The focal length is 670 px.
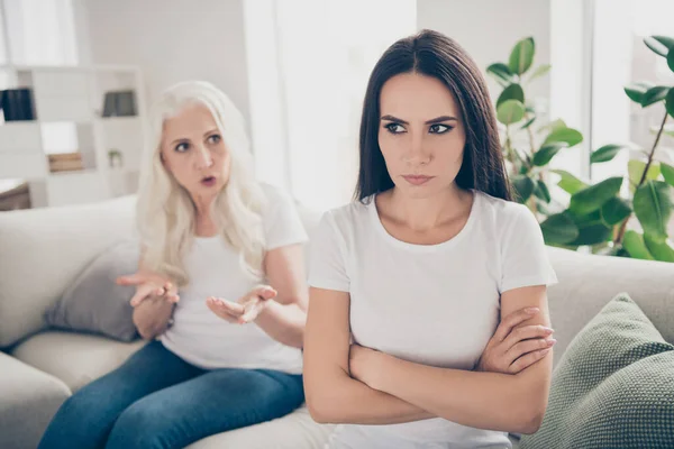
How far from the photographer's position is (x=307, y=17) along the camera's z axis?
3.95m

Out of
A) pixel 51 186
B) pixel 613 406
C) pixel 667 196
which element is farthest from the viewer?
pixel 51 186

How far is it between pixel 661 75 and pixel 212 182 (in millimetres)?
1766

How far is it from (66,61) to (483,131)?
4.88 meters

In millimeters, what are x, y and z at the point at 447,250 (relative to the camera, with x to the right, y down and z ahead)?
(190, 45, 1146)

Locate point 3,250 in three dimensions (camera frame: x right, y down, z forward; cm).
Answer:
(-110, 9, 220)

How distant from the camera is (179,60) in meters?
4.43

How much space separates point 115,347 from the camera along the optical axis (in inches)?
82.4

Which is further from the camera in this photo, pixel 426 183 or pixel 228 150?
pixel 228 150

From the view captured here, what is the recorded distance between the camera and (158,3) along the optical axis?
4492 millimetres

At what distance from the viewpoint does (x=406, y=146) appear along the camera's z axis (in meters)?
1.09

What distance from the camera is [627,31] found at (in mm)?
2568

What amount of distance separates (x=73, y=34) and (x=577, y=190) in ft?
14.7

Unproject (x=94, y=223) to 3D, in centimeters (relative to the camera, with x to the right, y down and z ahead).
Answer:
(-88, 0, 241)

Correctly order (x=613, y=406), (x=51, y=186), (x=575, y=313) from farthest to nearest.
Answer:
(x=51, y=186)
(x=575, y=313)
(x=613, y=406)

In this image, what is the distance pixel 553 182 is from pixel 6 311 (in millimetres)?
1973

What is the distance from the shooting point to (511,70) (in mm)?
2043

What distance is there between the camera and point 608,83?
2.61 metres

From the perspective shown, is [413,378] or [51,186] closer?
[413,378]

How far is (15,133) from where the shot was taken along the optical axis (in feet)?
13.8

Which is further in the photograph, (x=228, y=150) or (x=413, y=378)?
(x=228, y=150)

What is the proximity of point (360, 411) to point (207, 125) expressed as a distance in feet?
2.96

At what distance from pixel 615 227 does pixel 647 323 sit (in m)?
0.79
